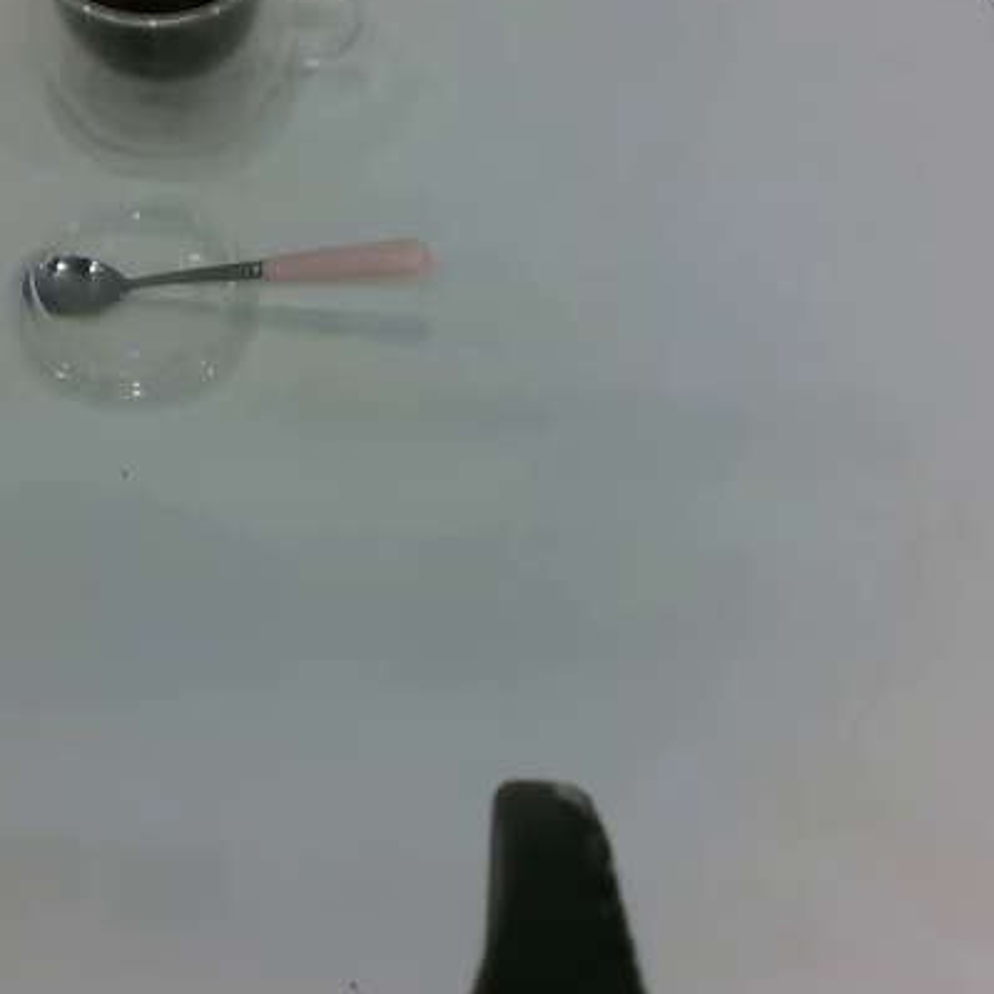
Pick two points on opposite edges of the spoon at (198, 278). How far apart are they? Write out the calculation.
Physical size ≈ 14.9 cm
Edge pixels: (25, 286), (424, 269)
Size in the image = √((424 − 25)² + (286 − 269)²) = 399 px
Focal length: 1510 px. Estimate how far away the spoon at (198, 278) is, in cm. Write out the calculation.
Distance from the camera = focal length × physical size ÷ size in the image = 1510 × 14.9 ÷ 399 = 56.4 cm
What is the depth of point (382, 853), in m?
0.460
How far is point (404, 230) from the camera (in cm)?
57.7
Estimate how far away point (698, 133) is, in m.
0.601
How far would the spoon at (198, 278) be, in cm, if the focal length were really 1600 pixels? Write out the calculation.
Distance from the camera = focal length × physical size ÷ size in the image = 1600 × 14.9 ÷ 399 = 59.7 cm
